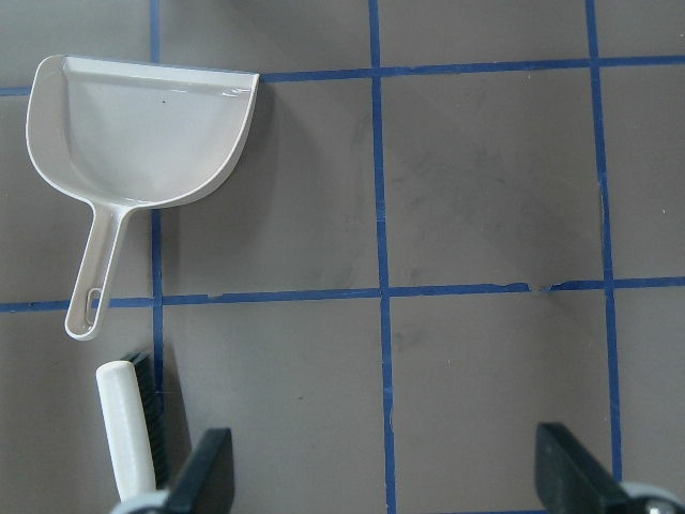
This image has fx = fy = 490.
So how far away from us is the spot at pixel (223,88) in this picture?
A) 53.5 centimetres
B) 14.0 centimetres
C) 27.4 centimetres
A)
What distance is the spot at pixel (20,331) from the camera at?
A) 27.4 centimetres
B) 14.1 centimetres
C) 53.4 centimetres
D) 104.0 centimetres
C)
What depth does the camera see the spot at pixel (300,307) at?
A) 37.8 centimetres
B) 52.9 centimetres
C) 27.0 centimetres
D) 19.3 centimetres
B)
How far away from the viewer does the spot at pixel (188,398) sit?
A) 52.8 centimetres
B) 199.1 centimetres
C) 386.4 centimetres
D) 102.6 centimetres
A)
The spot at pixel (300,307) is how far from the spot at pixel (223,88)?
A) 14.5 centimetres
B) 25.1 centimetres
C) 4.8 centimetres
D) 8.4 centimetres
B)
So how far is the spot at pixel (468,187) from the spot at pixel (20,331)?
A) 23.0 centimetres
B) 34.2 centimetres
C) 75.4 centimetres
D) 50.8 centimetres
D)
Is the spot at pixel (550,185) at less than 100 centimetres from the camera?
A) No
B) Yes
B)
